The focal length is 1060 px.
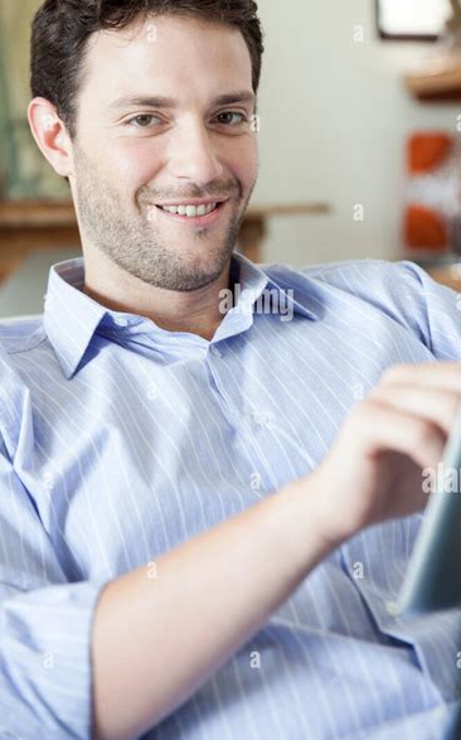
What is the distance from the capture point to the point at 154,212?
96 cm

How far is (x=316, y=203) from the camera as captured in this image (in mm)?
2845

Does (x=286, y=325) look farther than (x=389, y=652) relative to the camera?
Yes

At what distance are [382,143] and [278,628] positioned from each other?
2370 mm

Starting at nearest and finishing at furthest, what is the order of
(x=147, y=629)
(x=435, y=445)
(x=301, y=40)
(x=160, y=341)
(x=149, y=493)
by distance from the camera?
(x=435, y=445)
(x=147, y=629)
(x=149, y=493)
(x=160, y=341)
(x=301, y=40)

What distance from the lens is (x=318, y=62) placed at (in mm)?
2806

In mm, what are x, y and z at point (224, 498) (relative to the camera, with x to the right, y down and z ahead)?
(-4, 96, 800)

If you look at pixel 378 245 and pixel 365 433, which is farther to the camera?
pixel 378 245

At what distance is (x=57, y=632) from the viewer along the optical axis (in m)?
0.66

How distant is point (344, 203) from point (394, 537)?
7.11ft

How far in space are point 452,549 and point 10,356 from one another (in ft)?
1.68

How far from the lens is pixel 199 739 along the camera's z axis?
70cm

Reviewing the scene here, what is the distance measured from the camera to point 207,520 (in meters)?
0.79

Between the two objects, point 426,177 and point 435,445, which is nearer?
point 435,445

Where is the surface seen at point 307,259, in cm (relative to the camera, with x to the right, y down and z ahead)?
(21, -30, 288)

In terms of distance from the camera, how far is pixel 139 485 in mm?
793

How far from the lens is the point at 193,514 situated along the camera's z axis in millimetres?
791

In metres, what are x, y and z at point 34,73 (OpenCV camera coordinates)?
(-0.20, -0.30, 1.06)

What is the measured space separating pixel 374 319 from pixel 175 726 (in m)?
0.43

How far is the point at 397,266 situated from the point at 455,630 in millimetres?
432

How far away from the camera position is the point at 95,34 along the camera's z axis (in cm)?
97

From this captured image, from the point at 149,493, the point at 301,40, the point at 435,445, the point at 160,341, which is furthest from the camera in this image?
the point at 301,40

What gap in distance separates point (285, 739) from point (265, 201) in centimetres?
221
